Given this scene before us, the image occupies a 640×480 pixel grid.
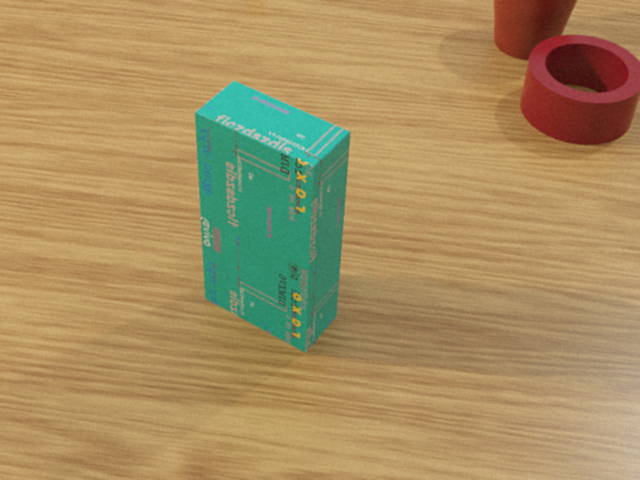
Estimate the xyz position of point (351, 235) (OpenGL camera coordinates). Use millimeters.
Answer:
(26, 4, -867)

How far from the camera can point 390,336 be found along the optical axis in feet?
2.600

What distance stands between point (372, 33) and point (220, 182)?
16.42 inches

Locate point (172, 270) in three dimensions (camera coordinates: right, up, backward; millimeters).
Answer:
(-116, -24, -831)

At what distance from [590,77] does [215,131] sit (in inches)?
18.57

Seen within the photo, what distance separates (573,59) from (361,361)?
1.328 feet

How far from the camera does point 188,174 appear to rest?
0.911 meters

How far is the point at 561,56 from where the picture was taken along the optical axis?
0.997 meters

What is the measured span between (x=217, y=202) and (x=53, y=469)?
20.8 cm

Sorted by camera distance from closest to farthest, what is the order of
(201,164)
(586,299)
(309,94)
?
(201,164) < (586,299) < (309,94)

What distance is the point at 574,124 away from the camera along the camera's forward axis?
0.946 m

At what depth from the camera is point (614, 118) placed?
94.4 centimetres

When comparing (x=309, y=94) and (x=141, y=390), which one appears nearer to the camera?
(x=141, y=390)

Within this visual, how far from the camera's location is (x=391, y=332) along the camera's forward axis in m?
0.795

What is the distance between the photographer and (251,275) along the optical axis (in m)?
0.757

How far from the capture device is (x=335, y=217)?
0.715 m

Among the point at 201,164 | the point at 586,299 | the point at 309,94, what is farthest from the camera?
the point at 309,94

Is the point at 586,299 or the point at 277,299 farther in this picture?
the point at 586,299

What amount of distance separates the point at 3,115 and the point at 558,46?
51.3cm

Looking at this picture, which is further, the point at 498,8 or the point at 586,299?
the point at 498,8

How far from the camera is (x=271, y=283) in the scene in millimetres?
749

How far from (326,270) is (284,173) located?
101 millimetres

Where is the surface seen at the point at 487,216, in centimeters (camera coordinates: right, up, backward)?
(14.0, 2.0, -88.9)
